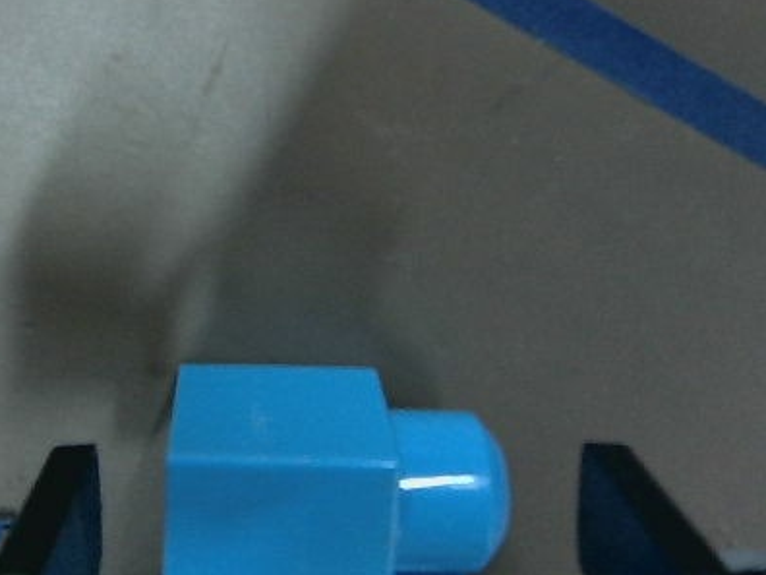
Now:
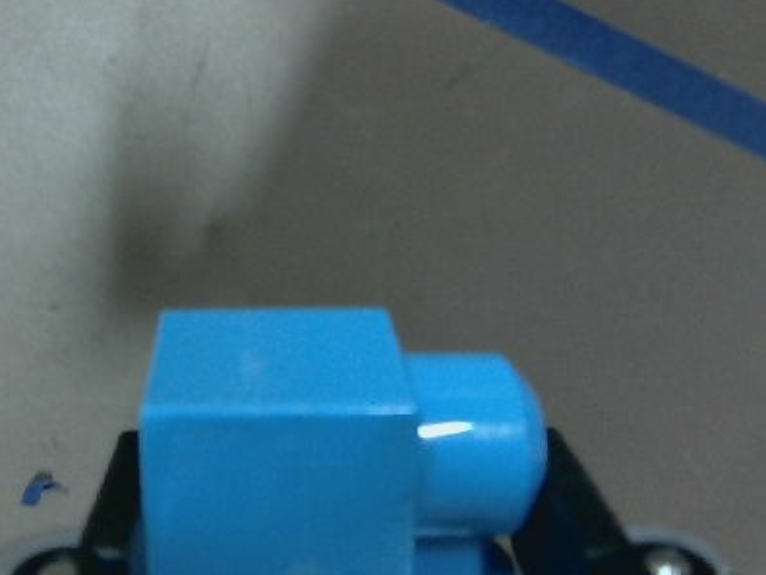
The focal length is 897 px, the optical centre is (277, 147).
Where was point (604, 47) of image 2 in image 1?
[665, 77]
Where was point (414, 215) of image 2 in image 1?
[441, 251]
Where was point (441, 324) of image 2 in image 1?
[461, 372]
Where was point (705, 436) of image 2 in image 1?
[737, 509]
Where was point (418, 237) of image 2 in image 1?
[443, 275]
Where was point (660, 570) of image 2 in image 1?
on the gripper
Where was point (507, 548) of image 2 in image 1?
moved
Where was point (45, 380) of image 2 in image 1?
[14, 409]
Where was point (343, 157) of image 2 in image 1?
[366, 181]
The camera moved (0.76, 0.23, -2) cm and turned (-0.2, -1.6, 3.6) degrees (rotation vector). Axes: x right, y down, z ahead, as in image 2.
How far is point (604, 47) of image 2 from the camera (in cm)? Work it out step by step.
In image 1: (665, 77)
Lens distortion: small
Without the rotation = (665, 77) rotated by (0.2, 1.6, -3.6) degrees = (690, 48)
Shift in x = 690 - 604 = 86 px
Pixels from centre = 690 - 277 = 413 px
Depth = (focal length · move right - pixels from centre · move ahead) / shift = (897 · 0.76 - 413 · (-2)) / 86 = (681.72 - (-826)) / 86 = 1507.72 / 86 = 17.5 cm
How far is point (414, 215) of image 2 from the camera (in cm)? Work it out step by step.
In image 1: (441, 251)
Lens distortion: small
Without the rotation = (441, 251) rotated by (0.2, 1.6, -3.6) degrees = (473, 237)
Shift in x = 473 - 414 = 59 px
Pixels from centre = 473 - 277 = 196 px
Depth = (focal length · move right - pixels from centre · move ahead) / shift = (897 · 0.76 - 196 · (-2)) / 59 = (681.72 - (-392)) / 59 = 1073.72 / 59 = 18.2 cm
